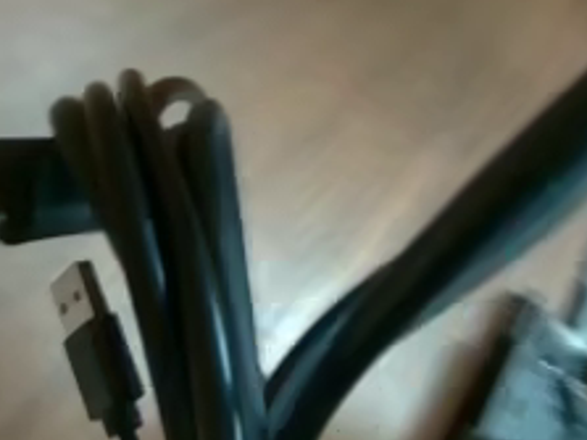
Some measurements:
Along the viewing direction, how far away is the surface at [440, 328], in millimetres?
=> ~491 mm
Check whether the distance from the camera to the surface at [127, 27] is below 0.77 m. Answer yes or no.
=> Yes
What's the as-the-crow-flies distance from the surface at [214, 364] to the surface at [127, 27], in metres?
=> ~0.293 m
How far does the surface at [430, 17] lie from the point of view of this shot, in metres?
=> ~0.534 m
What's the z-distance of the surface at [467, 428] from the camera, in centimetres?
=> ~48.3 cm
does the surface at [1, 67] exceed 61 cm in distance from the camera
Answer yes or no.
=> No
